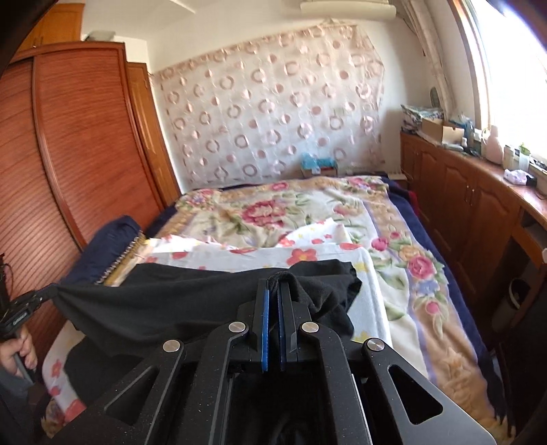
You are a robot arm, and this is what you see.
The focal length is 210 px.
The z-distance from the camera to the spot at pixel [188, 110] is 184 centimetres.
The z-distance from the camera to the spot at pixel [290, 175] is 210 centimetres.
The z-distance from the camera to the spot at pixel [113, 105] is 87 centimetres.
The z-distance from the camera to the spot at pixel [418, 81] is 125 centimetres.
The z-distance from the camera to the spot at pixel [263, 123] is 184 centimetres.
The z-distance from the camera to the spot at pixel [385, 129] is 162 centimetres.
